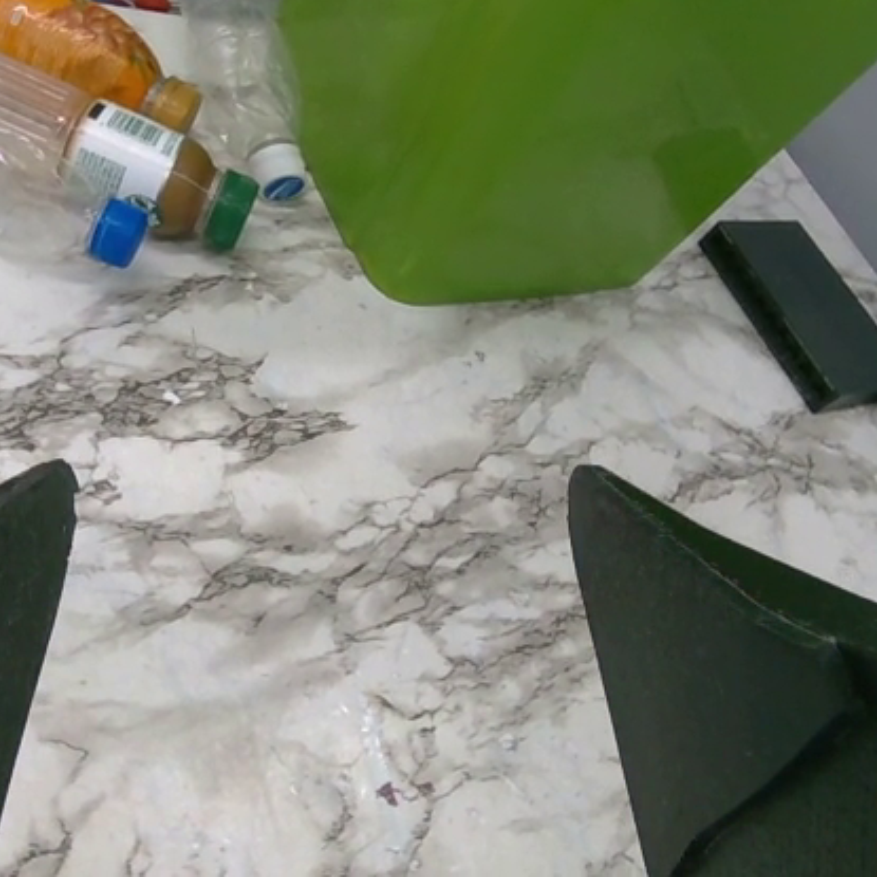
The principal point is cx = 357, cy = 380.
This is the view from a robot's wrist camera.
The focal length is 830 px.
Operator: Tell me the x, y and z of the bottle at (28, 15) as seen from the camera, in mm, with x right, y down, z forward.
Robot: -168, -186, 420
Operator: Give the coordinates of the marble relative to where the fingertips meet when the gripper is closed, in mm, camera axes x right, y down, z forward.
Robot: -9, 101, 197
